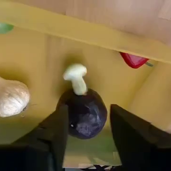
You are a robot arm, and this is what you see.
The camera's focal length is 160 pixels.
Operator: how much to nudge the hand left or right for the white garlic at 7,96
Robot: Roughly 3.6 in left for the white garlic at 7,96.
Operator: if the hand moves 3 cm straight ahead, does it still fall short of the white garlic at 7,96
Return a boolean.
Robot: true
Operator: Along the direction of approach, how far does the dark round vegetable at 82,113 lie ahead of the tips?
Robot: Estimated 3.1 in.
